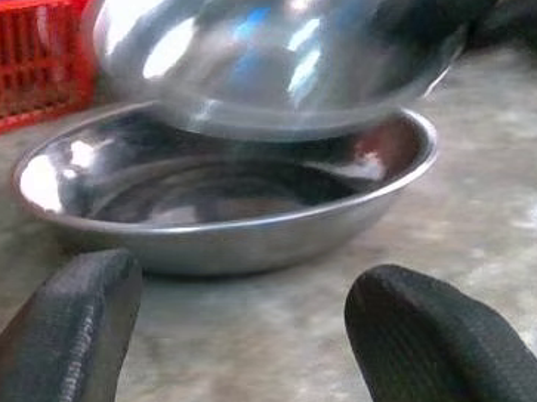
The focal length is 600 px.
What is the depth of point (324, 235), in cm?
19.4
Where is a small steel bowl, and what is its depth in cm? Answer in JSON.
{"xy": [204, 206], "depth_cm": 25.7}
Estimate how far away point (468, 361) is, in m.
0.066
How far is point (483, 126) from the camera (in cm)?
33.4
